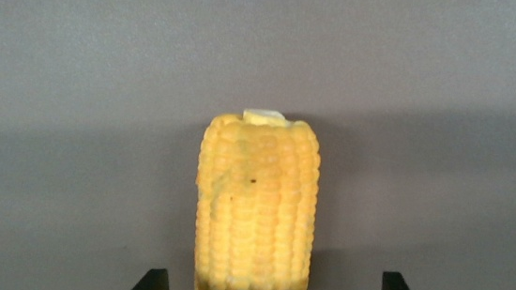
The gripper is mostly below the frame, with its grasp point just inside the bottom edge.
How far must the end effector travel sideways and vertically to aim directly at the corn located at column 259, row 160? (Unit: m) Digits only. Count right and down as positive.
(-0.005, -0.059)

